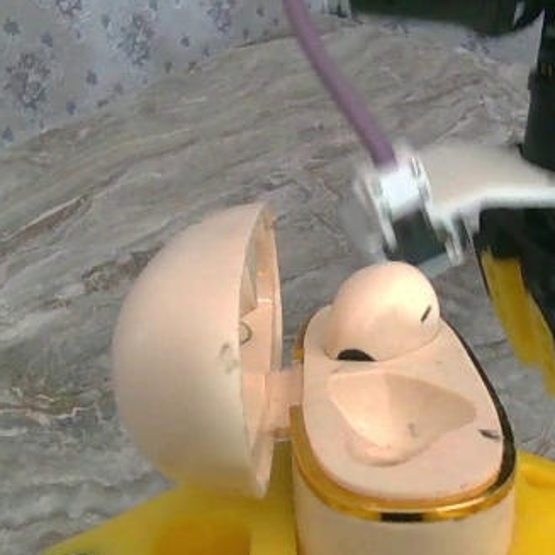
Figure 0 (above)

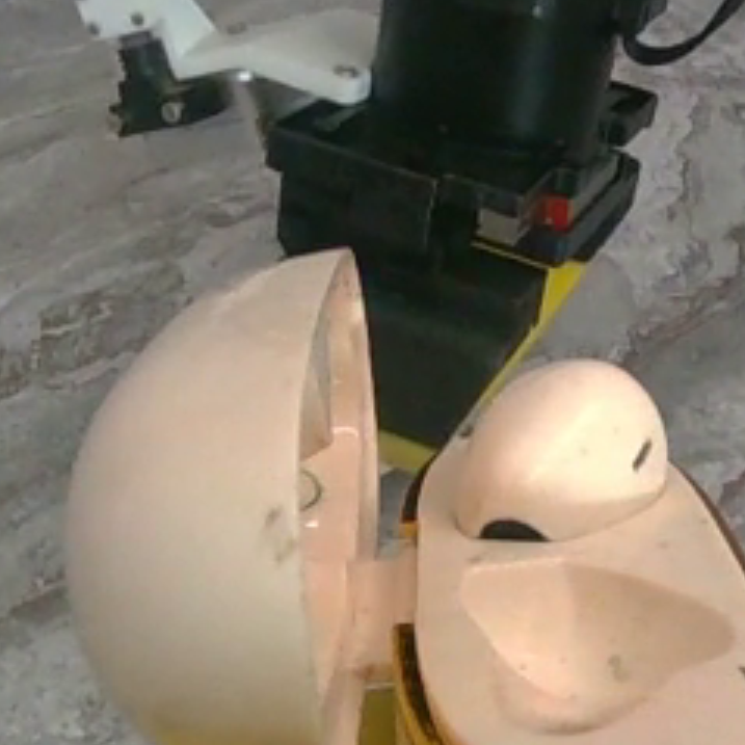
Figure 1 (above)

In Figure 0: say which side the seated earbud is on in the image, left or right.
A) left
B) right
B)

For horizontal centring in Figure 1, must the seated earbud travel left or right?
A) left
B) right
A)

